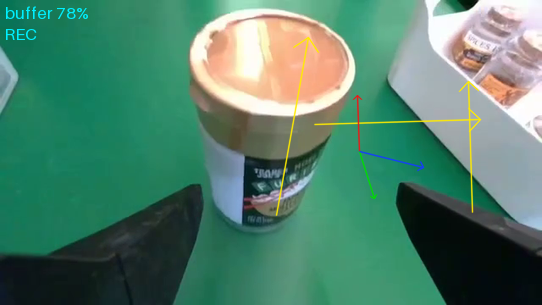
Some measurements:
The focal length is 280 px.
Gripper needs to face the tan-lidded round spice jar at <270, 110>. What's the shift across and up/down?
1.0 cm to the left, then 3.9 cm up
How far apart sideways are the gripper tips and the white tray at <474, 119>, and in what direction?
13.3 cm to the right
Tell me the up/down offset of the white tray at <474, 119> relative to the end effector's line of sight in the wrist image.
1.1 cm up
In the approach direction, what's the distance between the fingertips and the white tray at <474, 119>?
9.3 cm
